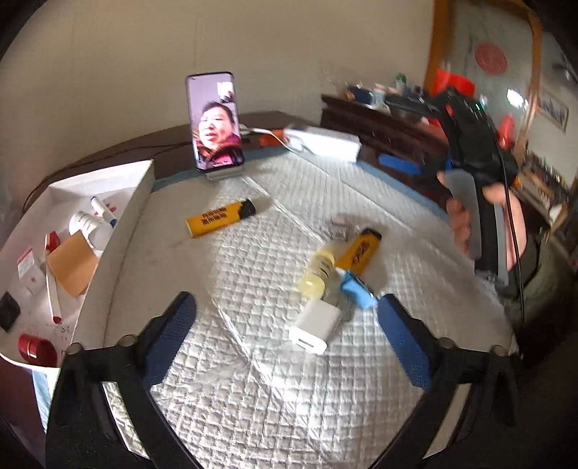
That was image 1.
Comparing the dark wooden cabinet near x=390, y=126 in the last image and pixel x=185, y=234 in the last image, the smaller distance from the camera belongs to pixel x=185, y=234 in the last image.
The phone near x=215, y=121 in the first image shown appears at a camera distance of 28.6 cm.
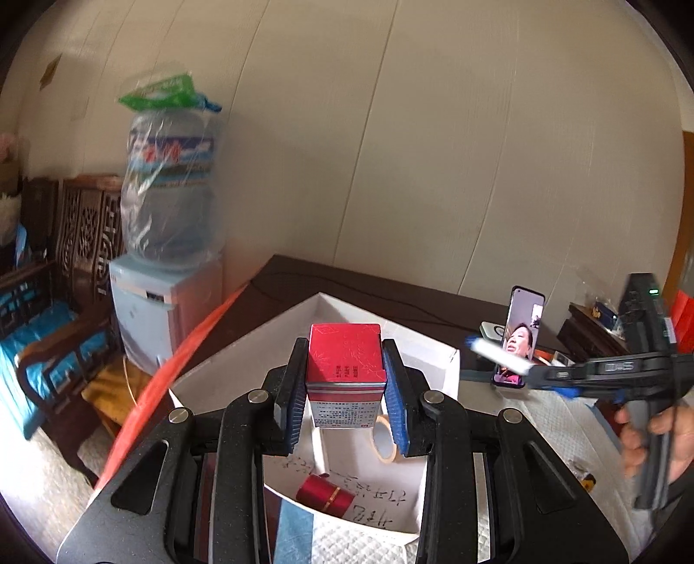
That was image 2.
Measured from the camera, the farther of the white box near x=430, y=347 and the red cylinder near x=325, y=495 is the white box.
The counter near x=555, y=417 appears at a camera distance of 29.7 cm.
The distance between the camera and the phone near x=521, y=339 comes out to 35.2 cm.
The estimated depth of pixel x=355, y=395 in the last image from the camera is 10.3 cm.
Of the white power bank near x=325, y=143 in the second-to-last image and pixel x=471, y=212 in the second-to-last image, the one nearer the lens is pixel x=471, y=212 in the second-to-last image.
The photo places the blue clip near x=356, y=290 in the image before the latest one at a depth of 17.1 cm.
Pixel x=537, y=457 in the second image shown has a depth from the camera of 4.5 cm.
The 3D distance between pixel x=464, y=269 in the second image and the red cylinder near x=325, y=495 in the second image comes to 72.1 cm.
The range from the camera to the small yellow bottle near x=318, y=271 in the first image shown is 17.8 cm.
